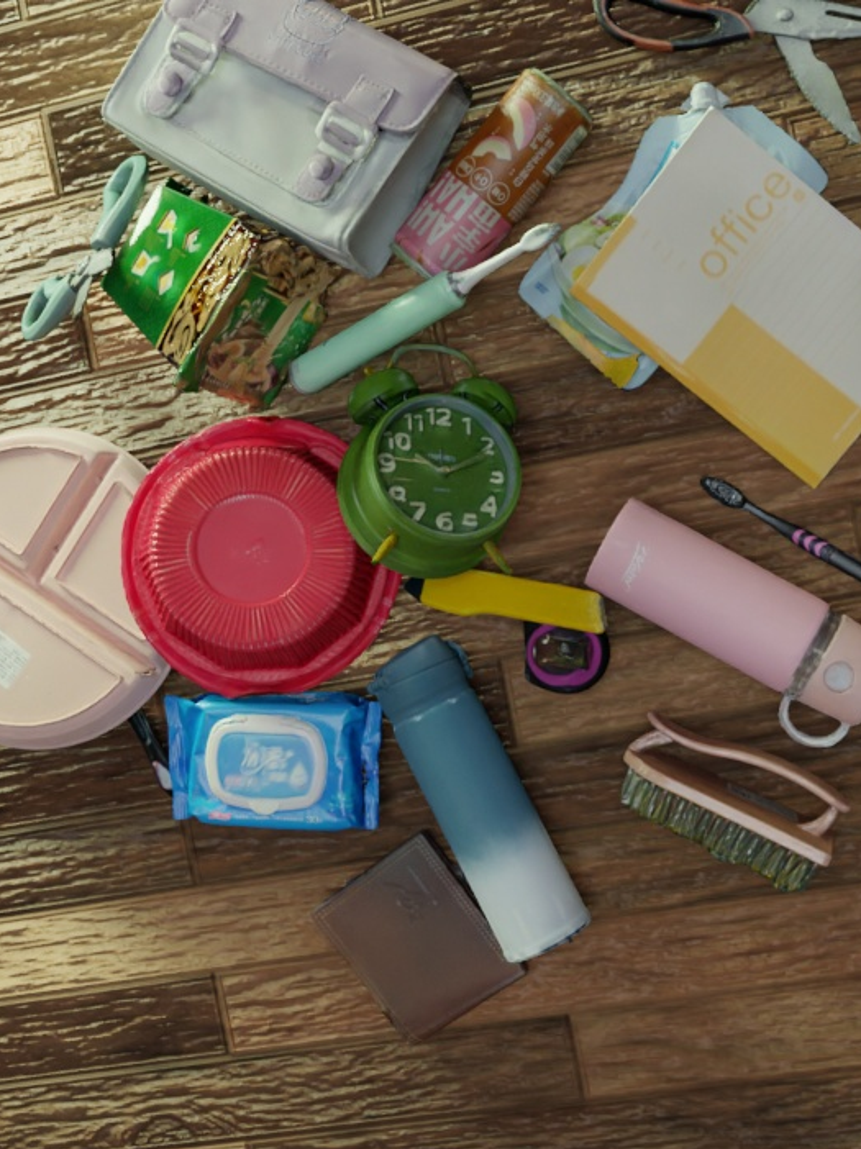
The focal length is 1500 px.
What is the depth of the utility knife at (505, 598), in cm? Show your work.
Edge pixels: (404, 584), (604, 611)
Actual size parallel to the image plane ≈ 13.3 cm
Size in pixels = √((604 - 404)² + (611 - 584)²) = 202 px
Distance from the camera = focal length × actual size / size in pixels = 1500 × 13.3 / 202 = 98.8 cm
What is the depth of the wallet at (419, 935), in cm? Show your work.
Edge pixels: (365, 869), (467, 1012)
Actual size parallel to the image plane ≈ 12.1 cm
Size in pixels = √((467 - 365)² + (1012 - 869)²) = 176 px
Distance from the camera = focal length × actual size / size in pixels = 1500 × 12.1 / 176 = 103.1 cm
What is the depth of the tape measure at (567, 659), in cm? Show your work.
Edge pixels: (524, 659), (609, 659)
Actual size parallel to the image plane ≈ 5.7 cm
Size in pixels = 609 - 524 = 85 px
Distance from the camera = focal length × actual size / size in pixels = 1500 × 5.7 / 85 = 100.6 cm
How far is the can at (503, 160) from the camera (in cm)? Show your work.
Edge pixels: (565, 89), (419, 274)
Actual size parallel to the image plane ≈ 15.3 cm
Size in pixels = √((565 - 419)² + (274 - 89)²) = 236 px
Distance from the camera = focal length × actual size / size in pixels = 1500 × 15.3 / 236 = 97.2 cm
